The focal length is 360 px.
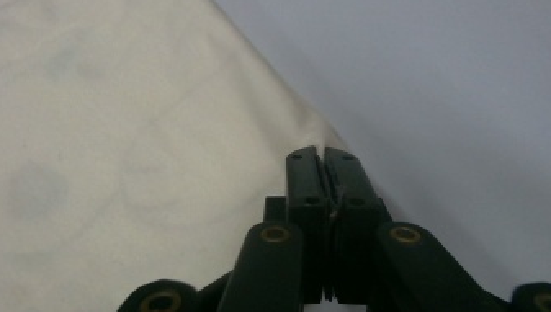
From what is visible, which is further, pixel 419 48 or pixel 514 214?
pixel 419 48

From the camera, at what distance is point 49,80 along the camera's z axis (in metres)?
0.15

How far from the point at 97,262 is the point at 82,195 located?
0.081 ft

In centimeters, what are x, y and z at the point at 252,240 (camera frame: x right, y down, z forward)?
(-0.5, 1.7, 7.1)

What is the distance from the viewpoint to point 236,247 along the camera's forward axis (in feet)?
0.34

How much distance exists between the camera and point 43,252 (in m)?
0.11

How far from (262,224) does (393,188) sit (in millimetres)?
53

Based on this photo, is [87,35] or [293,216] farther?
[87,35]

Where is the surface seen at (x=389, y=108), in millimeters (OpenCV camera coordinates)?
(40, -17, 125)

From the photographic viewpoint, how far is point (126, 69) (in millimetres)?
145

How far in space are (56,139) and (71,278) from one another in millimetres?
54

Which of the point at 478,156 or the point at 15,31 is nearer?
the point at 478,156

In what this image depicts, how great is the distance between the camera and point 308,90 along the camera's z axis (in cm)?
13.1

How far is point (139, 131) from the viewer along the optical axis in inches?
5.14

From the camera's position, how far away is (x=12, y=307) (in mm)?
107

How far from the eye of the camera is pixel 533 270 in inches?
3.88
